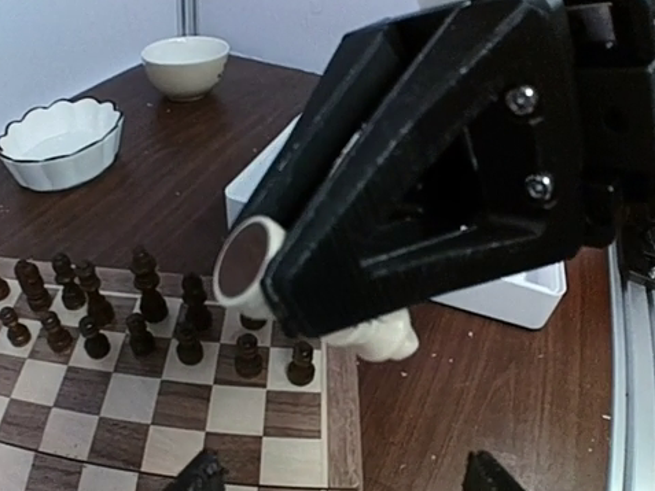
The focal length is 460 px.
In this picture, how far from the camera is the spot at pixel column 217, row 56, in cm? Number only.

53.2

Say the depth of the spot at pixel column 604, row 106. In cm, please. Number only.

9.3

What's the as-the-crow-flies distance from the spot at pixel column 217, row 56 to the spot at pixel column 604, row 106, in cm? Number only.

52.3

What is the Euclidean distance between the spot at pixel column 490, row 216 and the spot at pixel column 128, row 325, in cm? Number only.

21.2

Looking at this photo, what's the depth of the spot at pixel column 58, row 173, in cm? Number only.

38.6

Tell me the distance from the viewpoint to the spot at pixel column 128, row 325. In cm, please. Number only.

24.4

